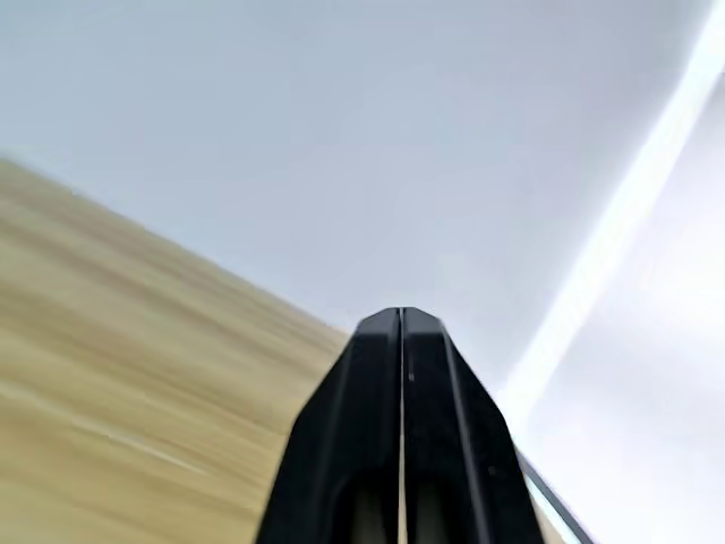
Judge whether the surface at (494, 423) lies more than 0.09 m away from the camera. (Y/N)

N.

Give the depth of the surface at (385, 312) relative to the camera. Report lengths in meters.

About 0.087 m.

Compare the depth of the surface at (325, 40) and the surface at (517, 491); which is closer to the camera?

The surface at (517, 491).

